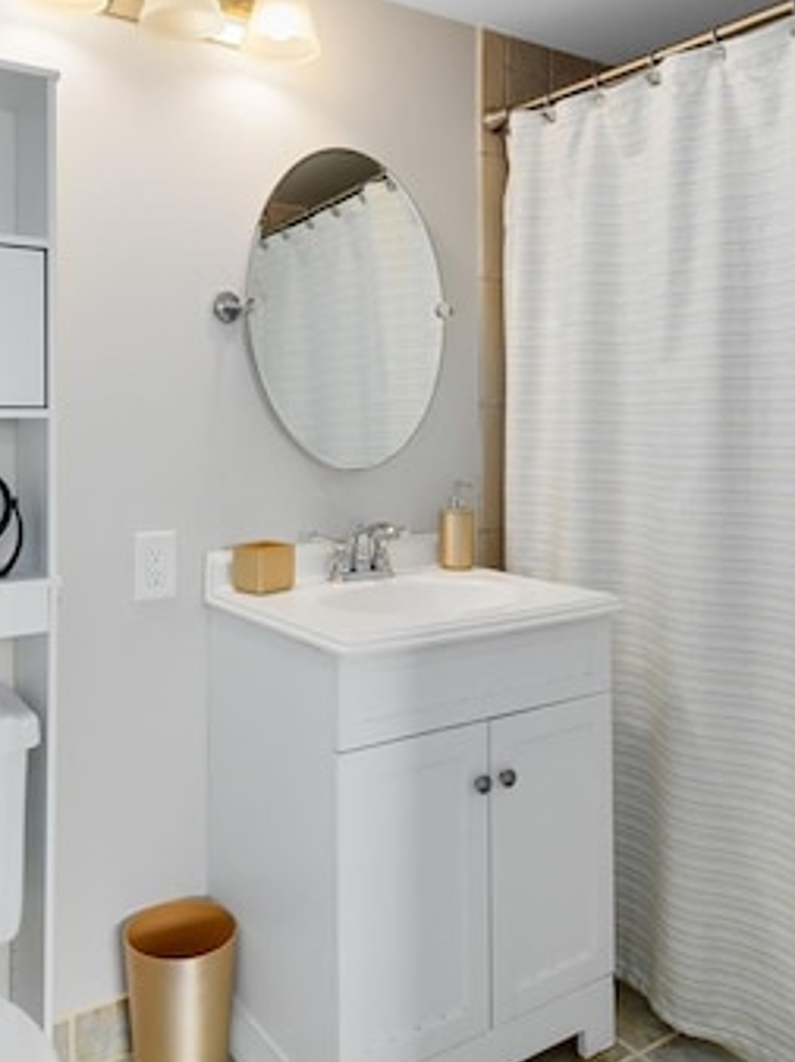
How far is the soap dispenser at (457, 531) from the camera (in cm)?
204.9
